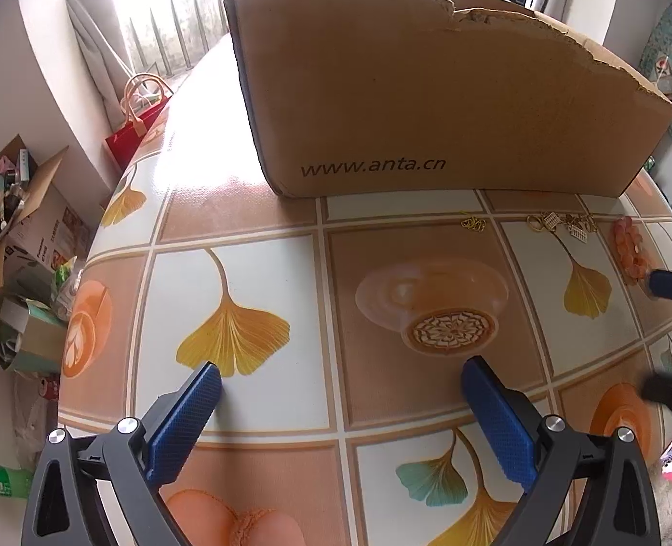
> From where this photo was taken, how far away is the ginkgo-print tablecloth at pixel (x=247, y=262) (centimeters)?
Roughly 13.9 cm.
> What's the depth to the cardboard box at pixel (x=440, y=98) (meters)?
Looks like 0.107 m.
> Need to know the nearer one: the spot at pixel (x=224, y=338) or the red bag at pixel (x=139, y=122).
That would be the spot at pixel (x=224, y=338).
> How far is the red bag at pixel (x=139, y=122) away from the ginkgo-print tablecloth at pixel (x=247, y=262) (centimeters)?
It comes to 92.5 cm.
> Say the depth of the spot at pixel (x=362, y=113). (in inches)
Approximately 4.5 in.
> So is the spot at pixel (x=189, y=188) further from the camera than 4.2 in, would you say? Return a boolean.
True
